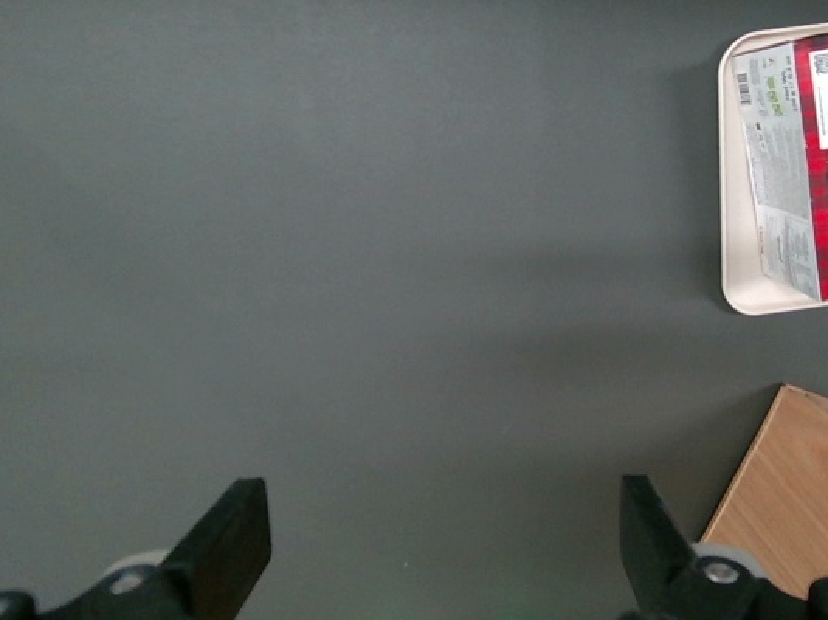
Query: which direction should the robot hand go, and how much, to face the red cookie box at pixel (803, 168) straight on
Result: Right: 26.9 centimetres, up: 9.3 centimetres
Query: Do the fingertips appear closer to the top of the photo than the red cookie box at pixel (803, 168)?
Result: No
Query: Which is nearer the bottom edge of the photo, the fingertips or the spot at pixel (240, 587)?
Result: The spot at pixel (240, 587)
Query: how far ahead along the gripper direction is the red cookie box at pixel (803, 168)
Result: Around 33.1 centimetres
